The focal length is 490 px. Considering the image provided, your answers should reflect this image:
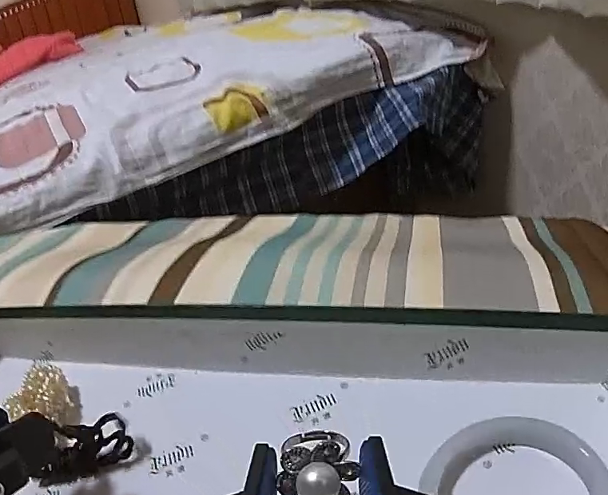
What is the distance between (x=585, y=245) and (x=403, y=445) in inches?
7.42

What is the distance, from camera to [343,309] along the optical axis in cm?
18.4

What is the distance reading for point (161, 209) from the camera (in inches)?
23.67

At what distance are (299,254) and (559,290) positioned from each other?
13.9 cm

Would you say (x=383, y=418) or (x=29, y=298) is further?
(x=29, y=298)

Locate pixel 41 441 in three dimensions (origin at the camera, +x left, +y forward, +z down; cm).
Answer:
(8.4, 13.0, 5.8)

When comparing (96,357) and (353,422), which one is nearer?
(353,422)

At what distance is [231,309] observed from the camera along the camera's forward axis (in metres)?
0.194

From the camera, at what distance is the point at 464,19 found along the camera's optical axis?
2.575 ft

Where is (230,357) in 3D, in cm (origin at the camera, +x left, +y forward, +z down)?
(3.1, 20.0, 4.5)

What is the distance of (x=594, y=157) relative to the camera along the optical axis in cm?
68.8

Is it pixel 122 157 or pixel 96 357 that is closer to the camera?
pixel 96 357

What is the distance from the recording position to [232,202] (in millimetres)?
679

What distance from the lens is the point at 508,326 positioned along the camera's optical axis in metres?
0.167

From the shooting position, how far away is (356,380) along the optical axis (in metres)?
0.190

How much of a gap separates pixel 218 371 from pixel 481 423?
0.366 feet

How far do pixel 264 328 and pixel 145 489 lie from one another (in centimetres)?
7.8

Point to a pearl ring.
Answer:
[318, 483]
